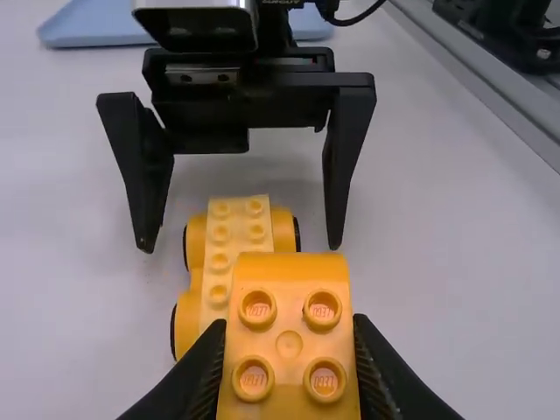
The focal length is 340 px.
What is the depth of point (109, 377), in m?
0.15
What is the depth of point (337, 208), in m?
0.17
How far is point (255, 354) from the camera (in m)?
0.08
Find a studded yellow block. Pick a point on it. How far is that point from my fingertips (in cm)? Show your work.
Where the fingertips would meet: pixel (289, 337), depth ≈ 9.5 cm
Studded yellow block: pixel (289, 359), depth ≈ 7.8 cm
Forward = object depth - fingertip depth = 7.8 - 9.5 = -1.7 cm
Right of the fingertips ≈ 0.0 cm
Down from the fingertips ≈ -0.1 cm
Distance = sqrt(forward^2 + right^2 + down^2) = sqrt((-1.7)^2 + 0.0^2 + (-0.1)^2) = 1.7 cm
